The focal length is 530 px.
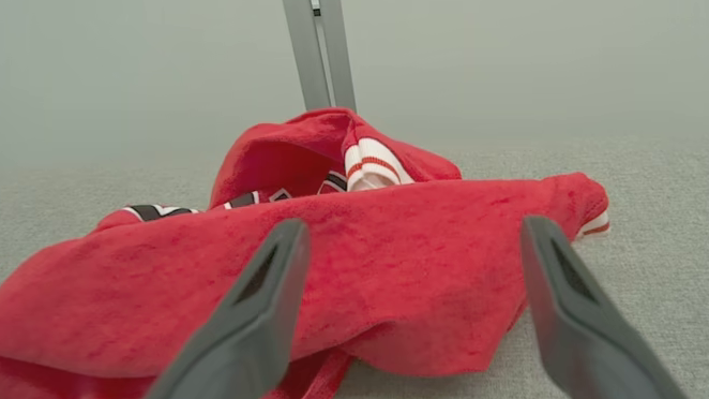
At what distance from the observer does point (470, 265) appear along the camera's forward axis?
21.6cm

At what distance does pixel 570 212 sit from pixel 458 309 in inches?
2.85

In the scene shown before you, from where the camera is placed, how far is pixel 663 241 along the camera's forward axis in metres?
0.30

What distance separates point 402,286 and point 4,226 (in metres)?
0.37

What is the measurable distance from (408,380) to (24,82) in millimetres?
871

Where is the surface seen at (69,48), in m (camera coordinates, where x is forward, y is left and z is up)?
(0.823, 0.430, 0.228)

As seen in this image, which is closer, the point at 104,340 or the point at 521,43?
the point at 104,340

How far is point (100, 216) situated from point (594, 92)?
63.4 centimetres

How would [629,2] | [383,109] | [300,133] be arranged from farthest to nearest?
1. [383,109]
2. [629,2]
3. [300,133]

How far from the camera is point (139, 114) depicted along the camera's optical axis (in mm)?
861

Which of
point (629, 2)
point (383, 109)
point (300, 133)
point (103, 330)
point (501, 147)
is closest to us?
point (103, 330)

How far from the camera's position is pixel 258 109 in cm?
82.2

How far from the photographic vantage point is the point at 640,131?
0.73 metres

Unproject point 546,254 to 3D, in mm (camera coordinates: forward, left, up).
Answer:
(95, -35, -10)

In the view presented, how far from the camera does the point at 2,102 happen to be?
891mm

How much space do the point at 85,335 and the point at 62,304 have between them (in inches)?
0.57

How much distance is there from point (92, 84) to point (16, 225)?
485 millimetres

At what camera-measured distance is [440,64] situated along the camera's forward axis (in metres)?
0.74

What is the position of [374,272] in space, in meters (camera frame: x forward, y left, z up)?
(0.212, -0.008, -0.029)

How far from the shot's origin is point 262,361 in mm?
85

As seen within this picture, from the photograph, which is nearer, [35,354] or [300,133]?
[35,354]

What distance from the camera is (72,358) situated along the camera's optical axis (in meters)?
0.21

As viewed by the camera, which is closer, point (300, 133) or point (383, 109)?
point (300, 133)
